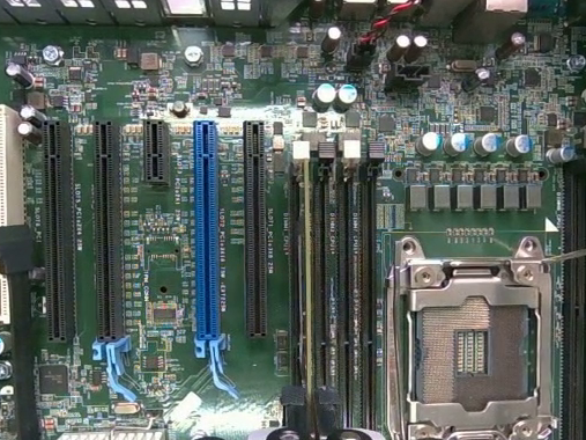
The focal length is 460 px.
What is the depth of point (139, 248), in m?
0.194
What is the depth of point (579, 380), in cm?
20.6
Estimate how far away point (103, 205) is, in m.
0.188
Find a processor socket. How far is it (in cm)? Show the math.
Pixel: (469, 327)
Edges: (385, 348), (550, 349)
Span in the image = √((550 - 385)² + (349 - 348)²) = 165 px
Actual span ≈ 7.6 cm
Distance = focal length × actual span / span in the image = 460 × 7.6 / 165 = 21.2 cm
